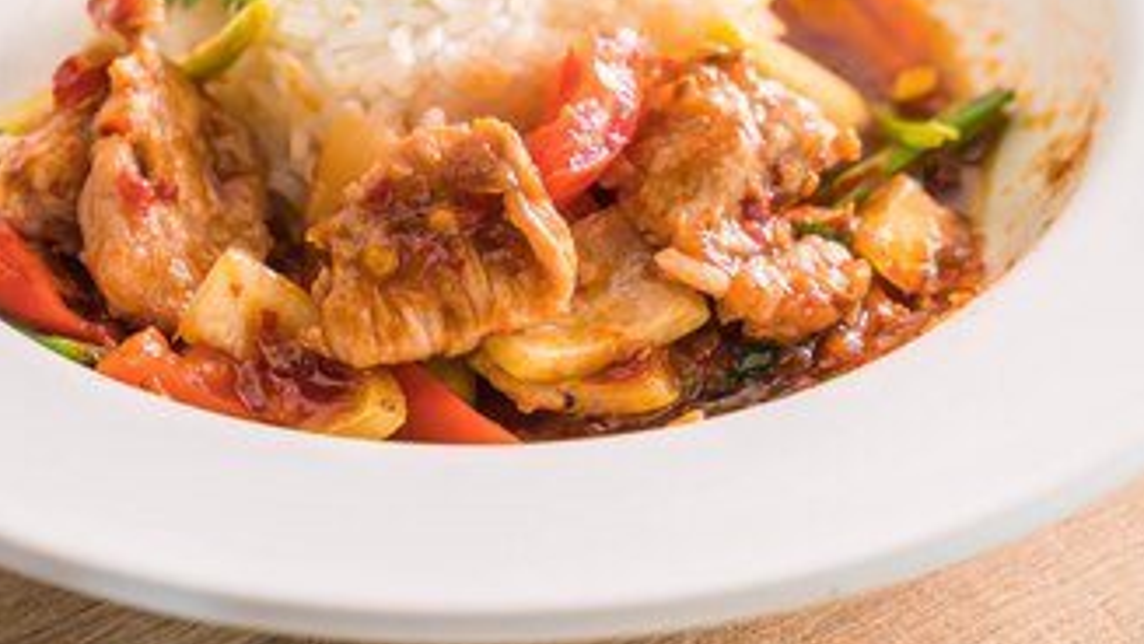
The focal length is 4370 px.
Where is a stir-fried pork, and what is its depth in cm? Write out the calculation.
Position in the image: (166, 190)
Opposite edges: (159, 327), (169, 61)
Size in the image = sqrt((169 - 159)**2 + (327 - 61)**2) = 266 px
Actual size ~ 4.2 cm
Distance from the camera = focal length * actual size / size in the image = 4370 * 4.2 / 266 = 69.0 cm
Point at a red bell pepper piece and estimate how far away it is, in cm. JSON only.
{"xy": [1, 257], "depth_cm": 68.1}
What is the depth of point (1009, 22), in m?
0.754
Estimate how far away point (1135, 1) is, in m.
0.711
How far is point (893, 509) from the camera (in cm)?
60.1
